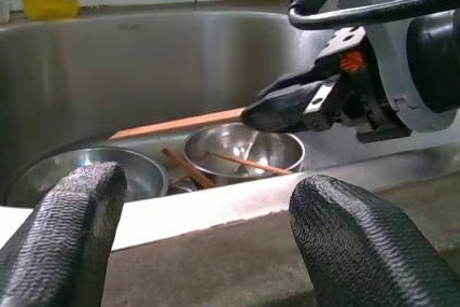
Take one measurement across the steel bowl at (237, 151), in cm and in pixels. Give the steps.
Physical size ≈ 14.9 cm
Opposite edges: (187, 159), (301, 142)
Apparent size = √((301 − 187)² + (159 − 142)²) = 115 px
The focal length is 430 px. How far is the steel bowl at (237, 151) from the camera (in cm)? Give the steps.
Depth = focal length × physical size ÷ apparent size = 430 × 14.9 ÷ 115 = 55.7 cm
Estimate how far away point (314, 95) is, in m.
0.224
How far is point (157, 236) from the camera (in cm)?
14.1
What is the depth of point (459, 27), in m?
0.180
